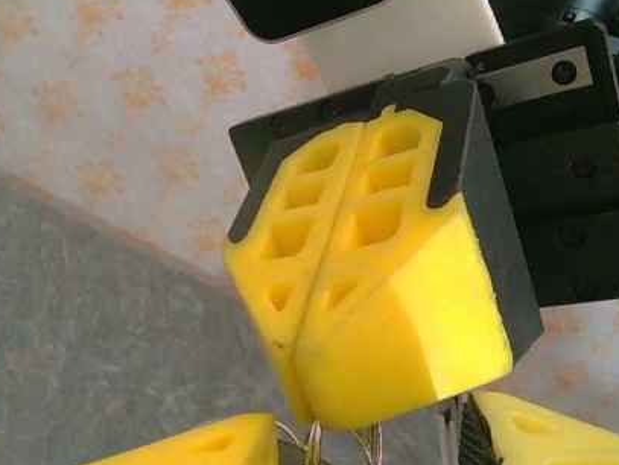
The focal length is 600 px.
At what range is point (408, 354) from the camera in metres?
0.093

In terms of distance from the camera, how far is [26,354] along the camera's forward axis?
1.743 feet

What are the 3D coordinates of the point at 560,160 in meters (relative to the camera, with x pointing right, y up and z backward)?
(0.061, 0.018, -0.140)

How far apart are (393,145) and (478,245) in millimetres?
33

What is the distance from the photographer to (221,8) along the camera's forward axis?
600 millimetres

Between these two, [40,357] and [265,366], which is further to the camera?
[265,366]

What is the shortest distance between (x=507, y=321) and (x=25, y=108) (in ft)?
2.275

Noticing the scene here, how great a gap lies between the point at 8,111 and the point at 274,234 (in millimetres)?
671

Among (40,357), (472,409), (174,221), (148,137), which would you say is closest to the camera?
(472,409)

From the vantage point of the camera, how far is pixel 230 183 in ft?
2.285

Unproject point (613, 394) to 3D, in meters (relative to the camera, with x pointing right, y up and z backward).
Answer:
(0.406, -0.217, -0.773)

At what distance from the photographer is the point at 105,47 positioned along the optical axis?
2.084ft

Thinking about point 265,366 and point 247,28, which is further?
point 265,366

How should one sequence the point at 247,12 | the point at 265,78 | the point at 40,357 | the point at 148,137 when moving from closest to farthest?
the point at 247,12 < the point at 40,357 < the point at 265,78 < the point at 148,137

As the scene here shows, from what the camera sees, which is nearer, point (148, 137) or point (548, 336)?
point (148, 137)

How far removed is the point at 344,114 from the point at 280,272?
0.204 ft

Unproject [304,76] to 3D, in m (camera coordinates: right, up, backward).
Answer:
(-0.004, 0.164, -0.623)

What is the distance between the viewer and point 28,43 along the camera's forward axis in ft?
2.113

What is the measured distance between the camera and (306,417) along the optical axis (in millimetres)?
95

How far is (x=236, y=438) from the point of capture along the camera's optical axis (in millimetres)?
82

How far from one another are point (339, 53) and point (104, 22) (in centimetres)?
54.1

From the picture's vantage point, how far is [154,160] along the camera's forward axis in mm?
694
